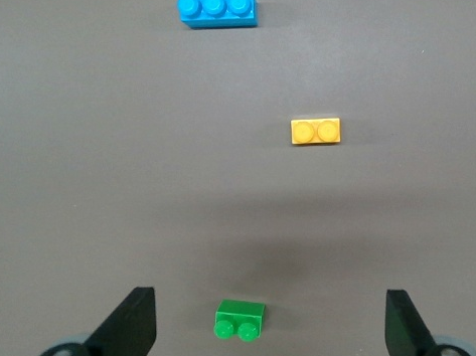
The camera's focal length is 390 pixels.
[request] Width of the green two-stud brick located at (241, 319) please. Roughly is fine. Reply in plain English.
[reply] That'd be about 6 centimetres.
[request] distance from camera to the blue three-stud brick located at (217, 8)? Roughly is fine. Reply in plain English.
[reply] 48 centimetres, roughly.
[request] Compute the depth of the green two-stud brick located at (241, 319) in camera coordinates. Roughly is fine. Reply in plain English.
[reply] Around 53 centimetres.
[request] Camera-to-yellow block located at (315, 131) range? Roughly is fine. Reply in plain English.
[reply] Looks like 50 centimetres.
